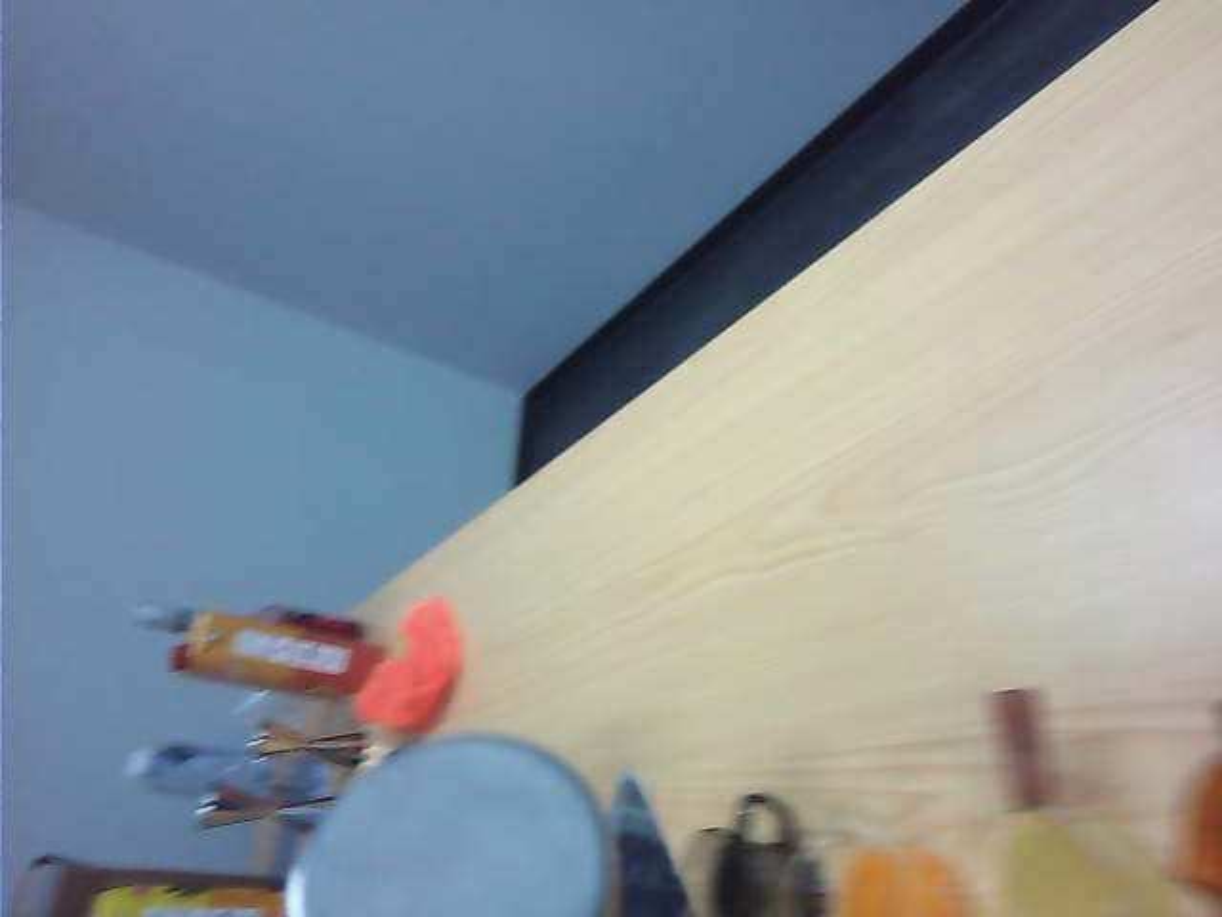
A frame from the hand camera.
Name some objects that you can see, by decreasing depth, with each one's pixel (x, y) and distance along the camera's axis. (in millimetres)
- orange object: [218, 644]; 1023 mm
- orange object: [407, 694]; 929 mm
- black metal padlock: [751, 877]; 437 mm
- yellow object: [1051, 866]; 339 mm

